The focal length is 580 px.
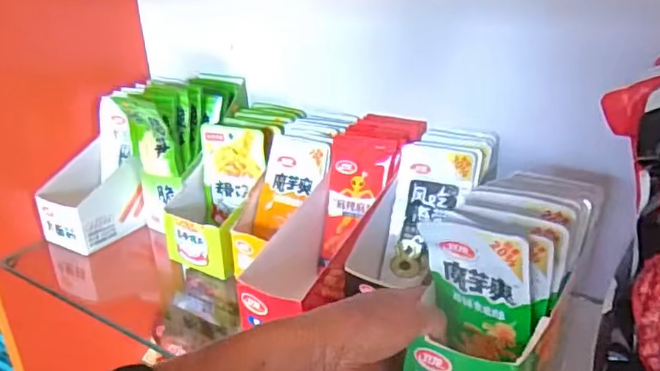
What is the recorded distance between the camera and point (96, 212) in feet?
2.186

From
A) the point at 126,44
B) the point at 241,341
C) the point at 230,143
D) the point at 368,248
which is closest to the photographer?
the point at 241,341

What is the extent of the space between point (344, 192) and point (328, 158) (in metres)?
0.039

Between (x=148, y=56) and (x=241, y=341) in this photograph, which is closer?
(x=241, y=341)

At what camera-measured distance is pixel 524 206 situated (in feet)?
1.291

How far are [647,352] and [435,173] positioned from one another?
233 millimetres

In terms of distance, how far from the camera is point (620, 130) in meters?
0.468

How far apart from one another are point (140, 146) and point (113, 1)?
0.210m

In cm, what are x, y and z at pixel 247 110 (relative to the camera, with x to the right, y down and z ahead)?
(-10.1, -8.9, 69.6)

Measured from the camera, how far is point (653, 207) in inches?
16.97

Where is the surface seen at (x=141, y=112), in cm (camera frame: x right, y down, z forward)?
(-21.1, -8.1, 63.4)

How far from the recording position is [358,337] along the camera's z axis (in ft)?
1.095

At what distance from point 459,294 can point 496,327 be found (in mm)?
31

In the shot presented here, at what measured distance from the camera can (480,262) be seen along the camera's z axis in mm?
369

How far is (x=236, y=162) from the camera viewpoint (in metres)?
0.655

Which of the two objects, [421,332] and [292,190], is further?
[292,190]

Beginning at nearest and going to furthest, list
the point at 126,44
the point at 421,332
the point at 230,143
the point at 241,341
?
the point at 241,341 < the point at 421,332 < the point at 230,143 < the point at 126,44

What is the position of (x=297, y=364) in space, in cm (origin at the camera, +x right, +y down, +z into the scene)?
(-1.8, 10.0, 31.7)

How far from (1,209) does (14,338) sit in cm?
17.2

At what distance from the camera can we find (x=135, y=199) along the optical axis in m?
0.711

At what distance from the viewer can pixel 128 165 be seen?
697mm

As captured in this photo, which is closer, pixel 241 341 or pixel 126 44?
pixel 241 341

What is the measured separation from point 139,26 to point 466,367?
2.070 ft
